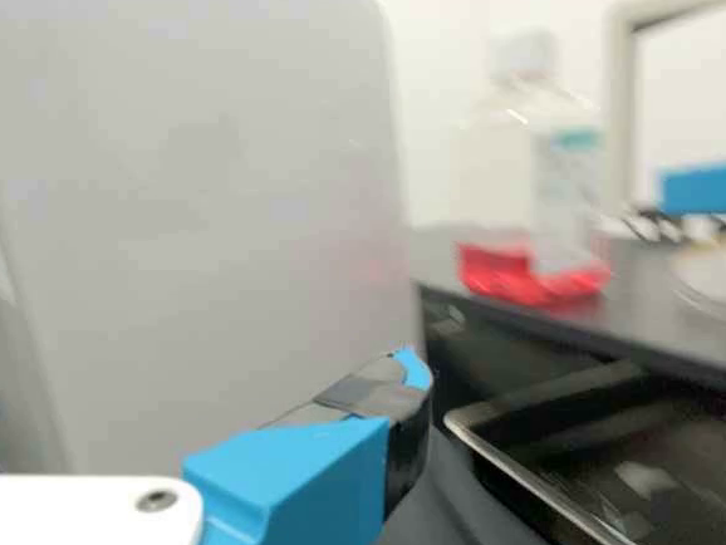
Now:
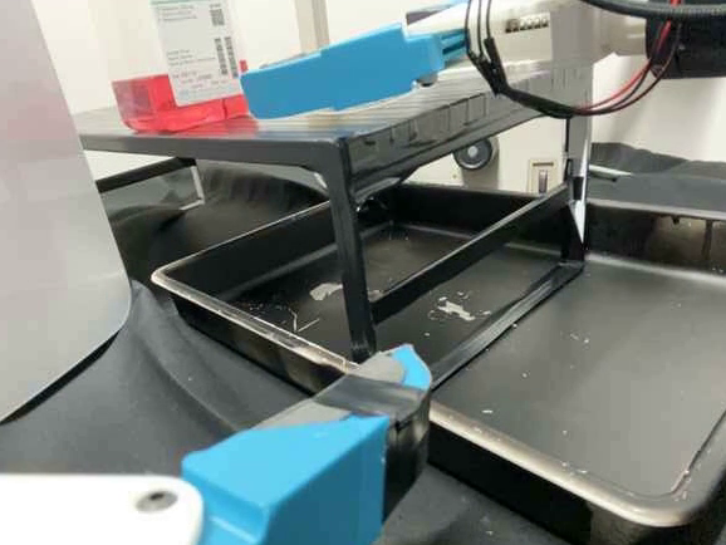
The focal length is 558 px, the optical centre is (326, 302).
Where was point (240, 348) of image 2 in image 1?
[558, 539]
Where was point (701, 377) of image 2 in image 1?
out of view
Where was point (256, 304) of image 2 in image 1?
[558, 477]
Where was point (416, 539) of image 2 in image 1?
out of view
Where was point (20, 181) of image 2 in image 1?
[366, 330]
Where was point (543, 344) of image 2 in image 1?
out of view
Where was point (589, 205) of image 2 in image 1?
out of view
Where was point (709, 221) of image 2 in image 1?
out of view
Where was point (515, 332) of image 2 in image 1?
out of view
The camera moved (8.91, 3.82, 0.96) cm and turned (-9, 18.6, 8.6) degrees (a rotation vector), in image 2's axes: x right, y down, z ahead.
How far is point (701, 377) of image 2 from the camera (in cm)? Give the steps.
Match in image 1: out of view, so can't triangulate
Depth ≈ 28.2 cm
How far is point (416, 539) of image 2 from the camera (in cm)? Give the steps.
Match in image 1: out of view, so can't triangulate
Depth ≈ 22.0 cm
